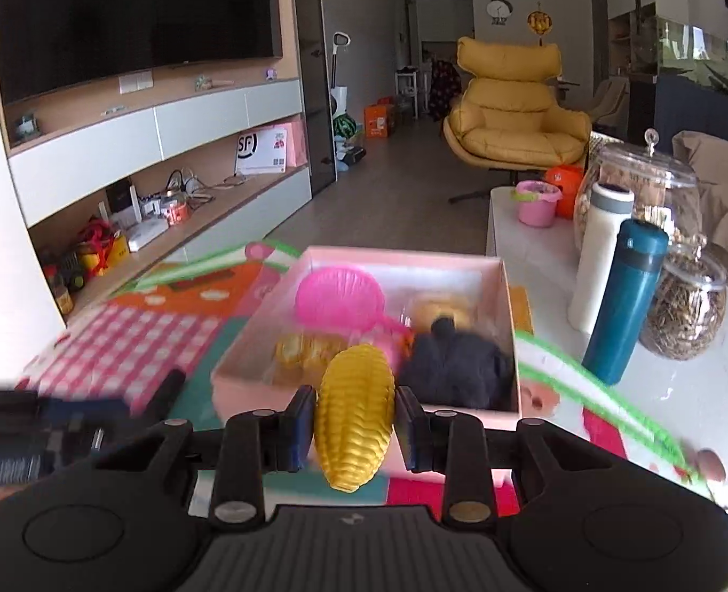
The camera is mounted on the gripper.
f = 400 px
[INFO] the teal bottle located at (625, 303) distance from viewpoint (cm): 39.2
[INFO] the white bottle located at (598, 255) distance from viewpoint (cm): 48.5
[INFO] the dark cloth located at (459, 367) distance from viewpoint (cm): 23.3
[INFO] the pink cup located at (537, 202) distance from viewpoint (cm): 85.8
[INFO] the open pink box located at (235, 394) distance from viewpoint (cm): 23.7
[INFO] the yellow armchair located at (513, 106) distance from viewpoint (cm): 199.3
